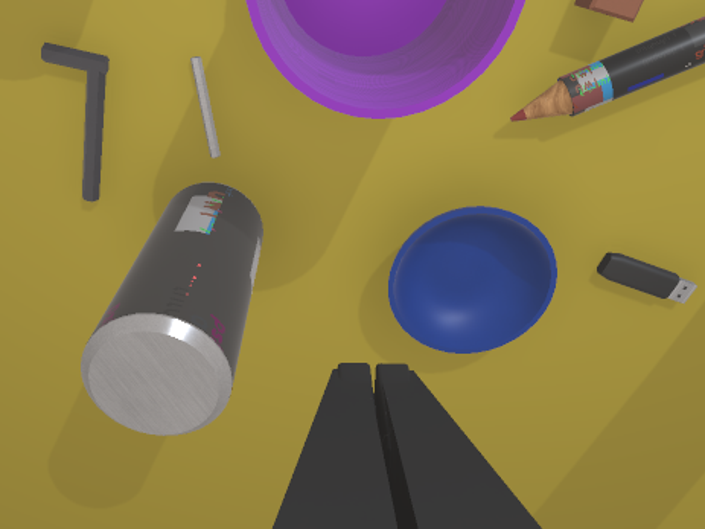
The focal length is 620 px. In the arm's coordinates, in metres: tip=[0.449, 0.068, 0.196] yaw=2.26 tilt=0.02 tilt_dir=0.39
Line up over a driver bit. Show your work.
Driver bit: at (204, 105)
Spot straight below the gripper: (342, 113)
Error right in the image ≈ -0.066 m
Error up in the image ≈ 0.004 m
Image right, in the arm's axes = (cos(yaw), sin(yaw)) = (cos(2.26), sin(2.26)) = (-0.636, 0.772)
Image up, in the arm's axes = (-sin(yaw), cos(yaw)) = (-0.772, -0.636)
Move = error right * image right + error up * image up = -0.066 * (-0.636, 0.772) + 0.004 * (-0.772, -0.636) = (0.039, -0.053) m
New position = tip + move = (0.449, 0.068) + (0.039, -0.053) = (0.488, 0.015) m
Distance to move = sqrt(0.039^2 + (-0.053)^2) = 0.066 m
Lined up already (within 0.02 m)? 0.066 >= 0.02, so no
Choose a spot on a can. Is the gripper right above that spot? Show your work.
Can: at (178, 316)
Spot straight below the gripper: (342, 113)
Error right in the image ≈ -0.056 m
Error up in the image ≈ -0.037 m
Image right, in the arm's axes = (cos(yaw), sin(yaw)) = (cos(2.26), sin(2.26)) = (-0.636, 0.772)
Image up, in the arm's axes = (-sin(yaw), cos(yaw)) = (-0.772, -0.636)
Move = error right * image right + error up * image up = -0.056 * (-0.636, 0.772) + (-0.037) * (-0.772, -0.636) = (0.064, -0.020) m
New position = tip + move = (0.449, 0.068) + (0.064, -0.020) = (0.513, 0.048) m
Distance to move = sqrt(0.064^2 + (-0.020)^2) = 0.067 m
Lined up (within 0.02 m)? 0.067 >= 0.02, so no
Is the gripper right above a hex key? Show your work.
Hex key: at (93, 107)
Spot straight below the gripper: (342, 113)
Error right in the image ≈ -0.118 m
Error up in the image ≈ 0.003 m
Image right, in the arm's axes = (cos(yaw), sin(yaw)) = (cos(2.26), sin(2.26)) = (-0.636, 0.772)
Image up, in the arm's axes = (-sin(yaw), cos(yaw)) = (-0.772, -0.636)
Move = error right * image right + error up * image up = -0.118 * (-0.636, 0.772) + 0.003 * (-0.772, -0.636) = (0.073, -0.093) m
New position = tip + move = (0.449, 0.068) + (0.073, -0.093) = (0.522, -0.025) m
Distance to move = sqrt(0.073^2 + (-0.093)^2) = 0.118 m
Lined up (within 0.02 m)? 0.118 >= 0.02, so no
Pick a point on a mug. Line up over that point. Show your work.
Mug: at (385, 2)
Spot straight below the gripper: (342, 113)
Error right in the image ≈ 0.017 m
Error up in the image ≈ 0.049 m
Image right, in the arm's axes = (cos(yaw), sin(yaw)) = (cos(2.26), sin(2.26)) = (-0.636, 0.772)
Image up, in the arm's axes = (-sin(yaw), cos(yaw)) = (-0.772, -0.636)
Move = error right * image right + error up * image up = 0.017 * (-0.636, 0.772) + 0.049 * (-0.772, -0.636) = (-0.049, -0.018) m
New position = tip + move = (0.449, 0.068) + (-0.049, -0.018) = (0.400, 0.050) m
Distance to move = sqrt((-0.049)^2 + (-0.018)^2) = 0.052 m
Lined up already (within 0.02 m)? 0.052 >= 0.02, so no
